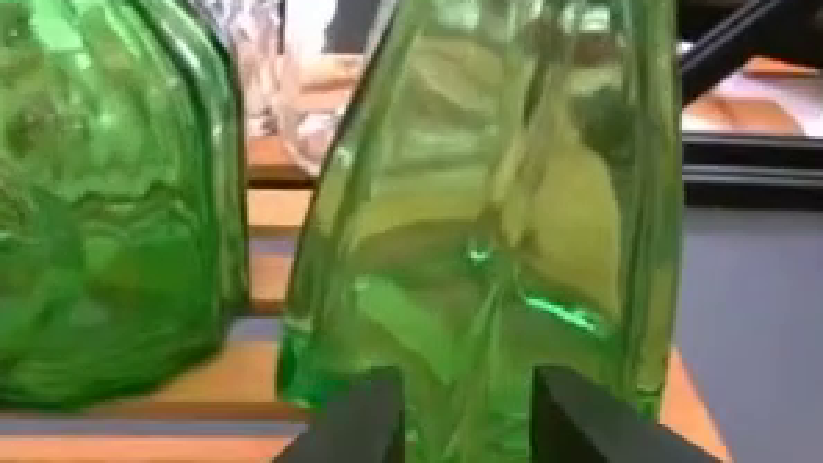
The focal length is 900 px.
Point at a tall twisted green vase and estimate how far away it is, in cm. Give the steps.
Position in the image: (497, 153)
Edges: (352, 94), (680, 145)
Size in the image = sqrt((680 - 352)**2 + (145 - 94)**2) = 332 px
Actual size ~ 4.1 cm
Depth = focal length * actual size / size in the image = 900 * 4.1 / 332 = 11.1 cm
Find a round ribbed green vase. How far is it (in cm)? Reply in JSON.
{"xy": [26, 153], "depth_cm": 12.1}
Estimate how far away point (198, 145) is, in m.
0.135
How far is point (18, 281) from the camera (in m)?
0.128
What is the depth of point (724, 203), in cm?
55.9
